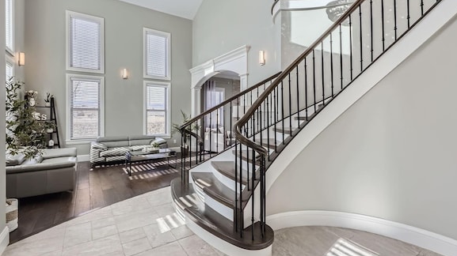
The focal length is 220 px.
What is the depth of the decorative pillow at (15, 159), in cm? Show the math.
Edge pixels: (5, 161), (24, 160)
True size ≈ 27.6 cm
Apparent size = sqrt((24 - 5)^2 + (161 - 160)^2) = 19 px
Distance = focal length * true size / apparent size = 220 * 27.6 / 19 = 319.6 cm
